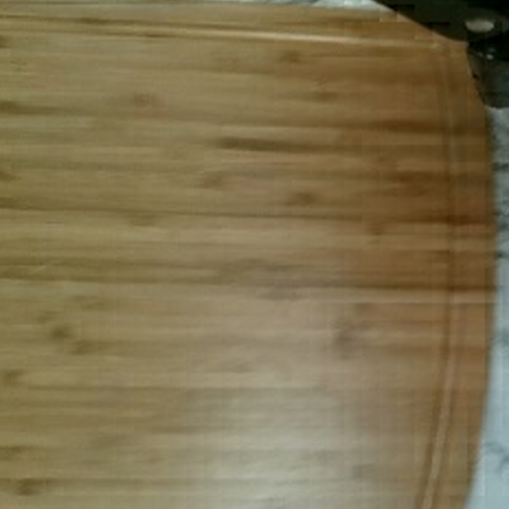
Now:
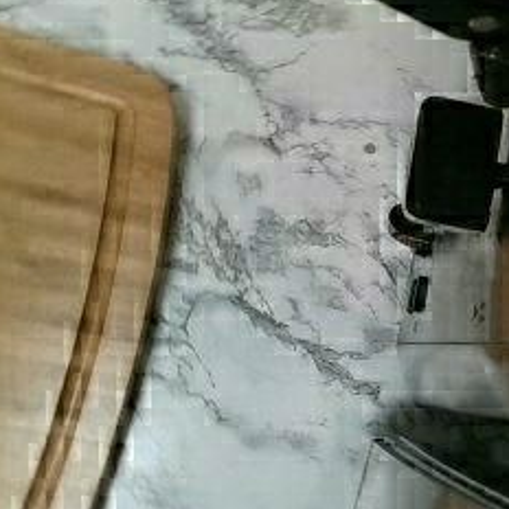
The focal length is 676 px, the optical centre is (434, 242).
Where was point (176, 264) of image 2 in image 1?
[495, 167]
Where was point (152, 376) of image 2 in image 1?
[500, 255]
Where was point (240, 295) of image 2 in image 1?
out of view
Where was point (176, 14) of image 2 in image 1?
out of view
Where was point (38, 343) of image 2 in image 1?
[423, 237]
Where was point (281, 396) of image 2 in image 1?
out of view
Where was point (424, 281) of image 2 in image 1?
out of view
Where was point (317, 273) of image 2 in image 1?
out of view
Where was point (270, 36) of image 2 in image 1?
out of view
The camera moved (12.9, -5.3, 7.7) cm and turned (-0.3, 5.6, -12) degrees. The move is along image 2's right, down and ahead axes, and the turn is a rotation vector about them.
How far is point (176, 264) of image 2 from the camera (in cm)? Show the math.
Same point in image 1: (495, 167)
Lens distortion: small
Without the rotation = (495, 167) rotated by (0.3, -5.6, 12) degrees = (444, 171)
Parallax in x = 444 − 176 = 268 px
Pixels from centre = 444 − 434 = 10 px
Depth = (focal length × move right − pixels from centre × move ahead) / parallax = (676 × 12.9 − 10 × 7.7) / 268 = (8720.4 − 77) / 268 = 8643.4 / 268 = 32.3 cm
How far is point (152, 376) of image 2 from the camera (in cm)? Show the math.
Same point in image 1: (500, 255)
Lens distortion: small
Without the rotation = (500, 255) rotated by (0.3, -5.6, 12) degrees = (430, 258)
Parallax in x = 430 − 152 = 278 px
Pixels from centre = 430 − 434 = -4 px
Depth = (focal length × move right − pixels from centre × move ahead) / parallax = (676 × 12.9 − (-4) × 7.7) / 278 = (8720.4 − (-30.8)) / 278 = 8751.2 / 278 = 31.5 cm
